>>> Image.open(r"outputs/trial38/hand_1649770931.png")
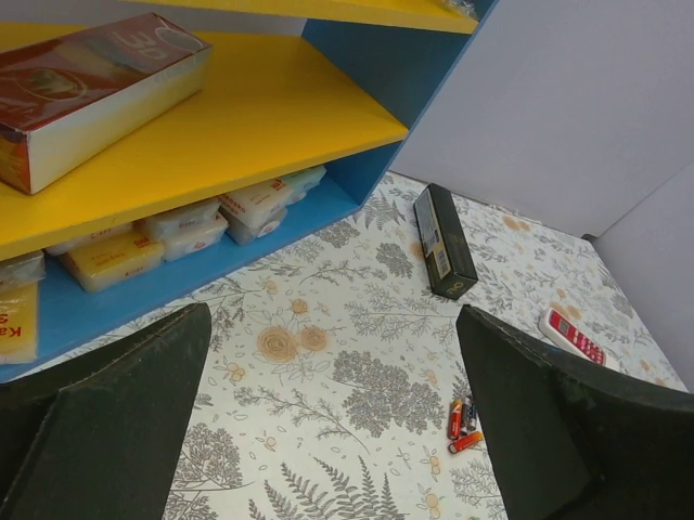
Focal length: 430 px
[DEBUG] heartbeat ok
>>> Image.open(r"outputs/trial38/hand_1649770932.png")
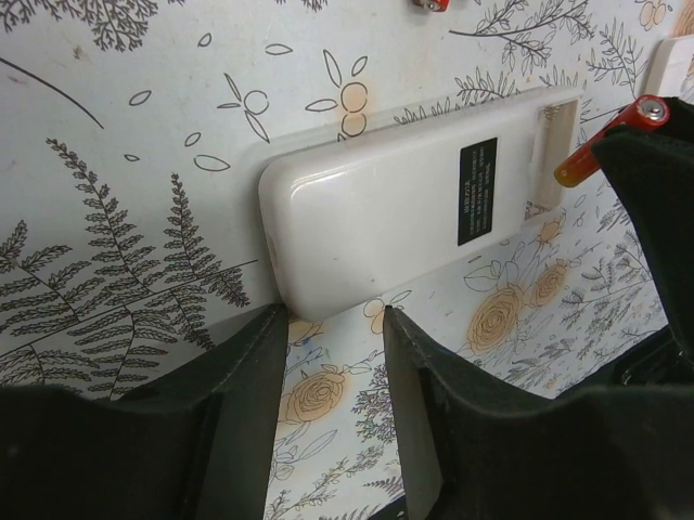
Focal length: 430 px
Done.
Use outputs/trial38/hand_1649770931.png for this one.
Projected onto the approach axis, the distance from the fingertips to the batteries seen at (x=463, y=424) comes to 72 mm.
